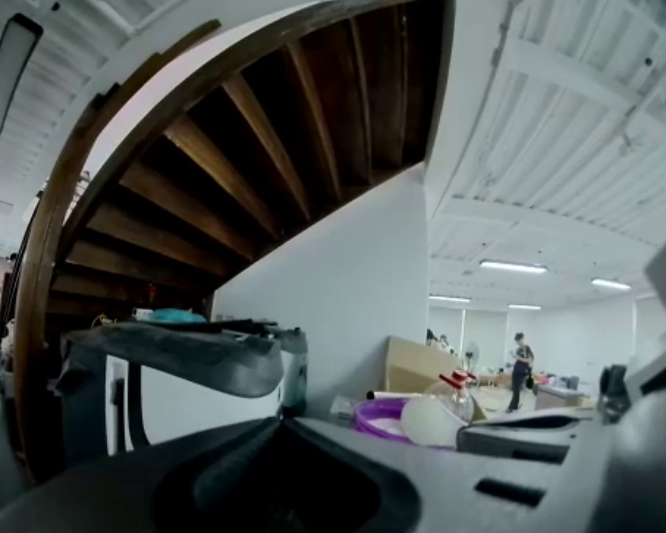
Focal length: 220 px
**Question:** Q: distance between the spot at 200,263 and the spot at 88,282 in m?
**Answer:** 0.76m

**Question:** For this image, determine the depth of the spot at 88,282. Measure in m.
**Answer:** 0.84m

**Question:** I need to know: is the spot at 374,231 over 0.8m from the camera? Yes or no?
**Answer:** Yes

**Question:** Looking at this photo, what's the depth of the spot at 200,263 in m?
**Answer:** 1.37m

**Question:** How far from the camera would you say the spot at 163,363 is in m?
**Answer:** 0.33m

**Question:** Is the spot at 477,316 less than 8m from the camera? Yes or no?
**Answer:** Yes

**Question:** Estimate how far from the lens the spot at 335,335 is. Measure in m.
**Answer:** 1.56m

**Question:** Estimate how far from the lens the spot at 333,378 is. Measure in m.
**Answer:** 1.48m

